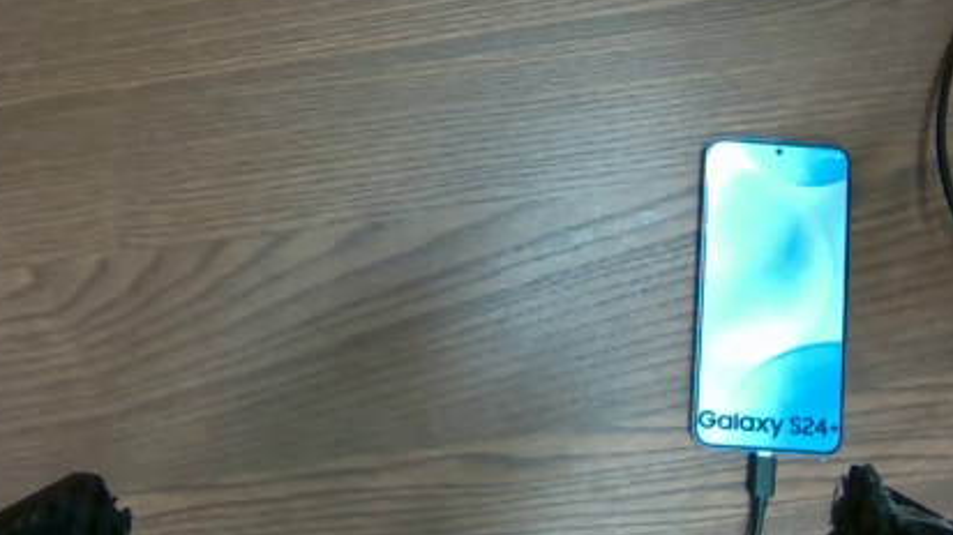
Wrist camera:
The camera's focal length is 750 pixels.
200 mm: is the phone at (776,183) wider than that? Nope.
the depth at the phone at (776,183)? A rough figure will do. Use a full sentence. The phone at (776,183) lies at roughly 39 cm from the camera.
